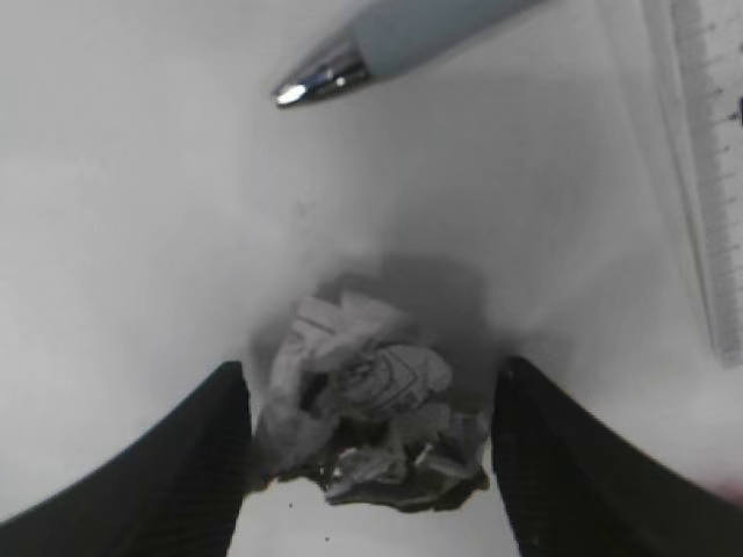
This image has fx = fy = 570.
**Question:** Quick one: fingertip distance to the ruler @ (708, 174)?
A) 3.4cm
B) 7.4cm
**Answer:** B) 7.4cm

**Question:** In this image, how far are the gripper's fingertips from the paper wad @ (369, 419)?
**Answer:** 1.8cm

